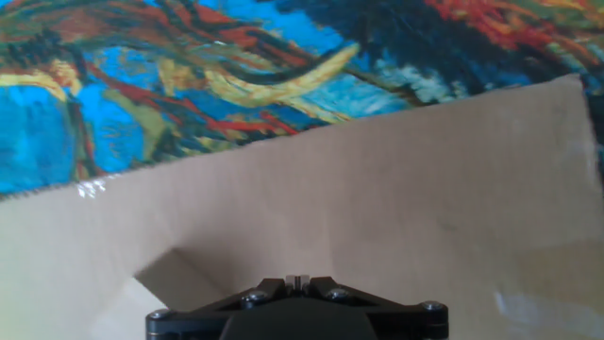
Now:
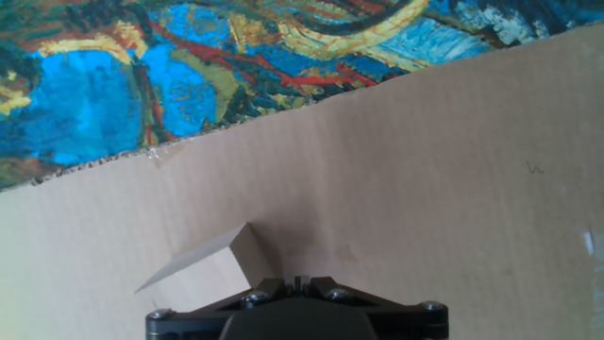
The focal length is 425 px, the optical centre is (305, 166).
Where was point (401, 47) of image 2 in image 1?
[322, 100]
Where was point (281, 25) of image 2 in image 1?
[208, 71]
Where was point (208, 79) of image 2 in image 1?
[137, 119]
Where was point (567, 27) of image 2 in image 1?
[486, 89]
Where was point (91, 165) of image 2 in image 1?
[25, 194]
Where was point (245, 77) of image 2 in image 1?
[173, 119]
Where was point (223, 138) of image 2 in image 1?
[149, 175]
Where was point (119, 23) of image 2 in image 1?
[56, 61]
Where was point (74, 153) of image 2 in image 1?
[11, 181]
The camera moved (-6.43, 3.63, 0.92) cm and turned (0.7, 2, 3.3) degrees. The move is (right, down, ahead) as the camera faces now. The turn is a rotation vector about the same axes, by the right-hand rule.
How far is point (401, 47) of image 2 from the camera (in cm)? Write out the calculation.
Match in image 1: (322, 100)
Lens distortion: small
Corrected for the turn = (322, 100) rotated by (-0.7, -2, -3.3) degrees = (303, 105)
Shift in x = 303 - 401 = -98 px
Pixels from centre = 303 - 305 = -2 px
Depth = (focal length × move right - pixels from centre × move ahead) / shift = (425 × (-6.43) - (-2) × 0.92) / (-98) = (-2732.75 - (-1.84)) / (-98) = -2730.91 / (-98) = 27.9 cm
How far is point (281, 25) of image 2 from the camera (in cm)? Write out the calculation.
Match in image 1: (208, 71)
Lens distortion: small
Corrected for the turn = (208, 71) rotated by (-0.7, -2, -3.3) degrees = (187, 82)
Shift in x = 187 - 281 = -94 px
Pixels from centre = 187 - 305 = -118 px
Depth = (focal length × move right - pixels from centre × move ahead) / shift = (425 × (-6.43) - (-118) × 0.92) / (-94) = (-2732.75 - (-108.56)) / (-94) = -2624.19 / (-94) = 27.9 cm
